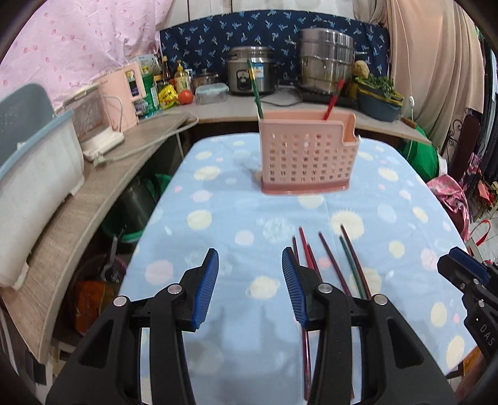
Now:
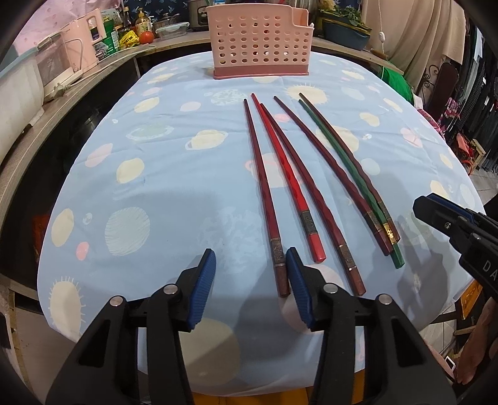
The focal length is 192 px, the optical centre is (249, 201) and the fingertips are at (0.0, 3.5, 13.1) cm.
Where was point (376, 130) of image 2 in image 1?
[399, 264]
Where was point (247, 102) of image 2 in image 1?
[296, 243]
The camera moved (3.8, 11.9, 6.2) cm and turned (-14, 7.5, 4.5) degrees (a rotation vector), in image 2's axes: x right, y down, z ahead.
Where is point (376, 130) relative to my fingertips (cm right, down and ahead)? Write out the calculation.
Match in image 1: (399, 264)
Lens distortion: too large to triangulate
Estimated depth ≈ 20.8 cm
Right of the camera ≈ 17.5 cm
Down from the camera ≈ -9.8 cm
From the fingertips = (right, down, depth) − fingertips = (17.5, -9.8, 20.8) − (0.0, 3.5, 13.1) = (17.5, -13.3, 7.7) cm
Between the fingers? no
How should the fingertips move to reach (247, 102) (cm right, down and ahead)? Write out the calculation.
Match in image 1: (296, 243)
Lens distortion: too large to triangulate
Estimated depth ≈ 23.4 cm
Right of the camera ≈ -0.3 cm
Down from the camera ≈ -13.3 cm
From the fingertips = (right, down, depth) − fingertips = (-0.3, -13.3, 23.4) − (0.0, 3.5, 13.1) = (-0.3, -16.8, 10.3) cm
Between the fingers? no
